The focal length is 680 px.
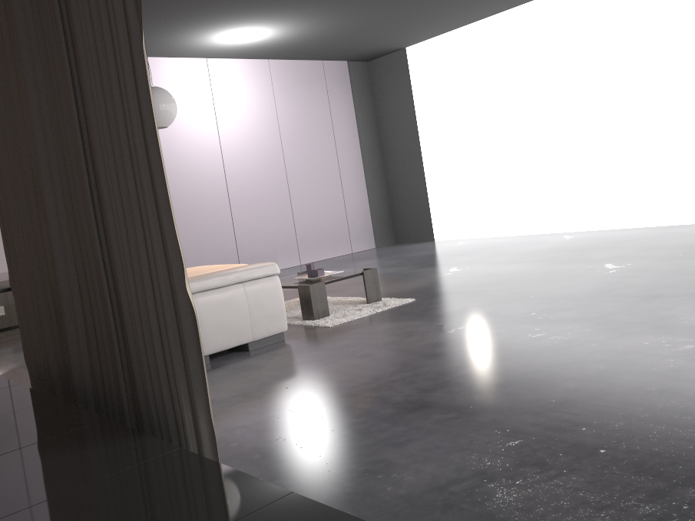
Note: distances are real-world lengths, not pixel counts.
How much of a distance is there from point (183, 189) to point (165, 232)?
6.95 metres

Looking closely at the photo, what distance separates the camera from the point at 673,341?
315cm

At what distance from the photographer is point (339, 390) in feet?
10.6

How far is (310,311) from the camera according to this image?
5.13 meters

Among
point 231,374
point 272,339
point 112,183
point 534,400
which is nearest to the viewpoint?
point 112,183

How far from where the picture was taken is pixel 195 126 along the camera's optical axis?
886cm

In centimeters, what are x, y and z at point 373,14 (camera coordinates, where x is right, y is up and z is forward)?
(31, 295, 801)

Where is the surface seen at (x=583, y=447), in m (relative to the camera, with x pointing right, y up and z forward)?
(0.74, -0.59, 2.17)

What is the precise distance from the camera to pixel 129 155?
2175 millimetres

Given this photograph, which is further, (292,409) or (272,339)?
(272,339)

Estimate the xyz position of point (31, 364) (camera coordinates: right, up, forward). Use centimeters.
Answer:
(-155, -51, 340)

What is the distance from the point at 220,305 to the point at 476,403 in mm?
2030

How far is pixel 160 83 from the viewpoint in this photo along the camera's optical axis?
337 inches

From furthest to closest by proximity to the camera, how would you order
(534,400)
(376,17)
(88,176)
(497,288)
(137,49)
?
1. (376,17)
2. (497,288)
3. (534,400)
4. (88,176)
5. (137,49)

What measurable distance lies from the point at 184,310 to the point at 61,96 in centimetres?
110

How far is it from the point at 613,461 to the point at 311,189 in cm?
828

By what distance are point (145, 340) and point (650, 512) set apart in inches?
61.8

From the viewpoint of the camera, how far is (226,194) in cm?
913

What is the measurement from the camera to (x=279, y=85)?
31.9 feet

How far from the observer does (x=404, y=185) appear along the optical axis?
424 inches

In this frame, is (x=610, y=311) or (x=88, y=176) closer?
(x=88, y=176)

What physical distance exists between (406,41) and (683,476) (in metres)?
8.72

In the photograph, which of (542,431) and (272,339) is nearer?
(542,431)
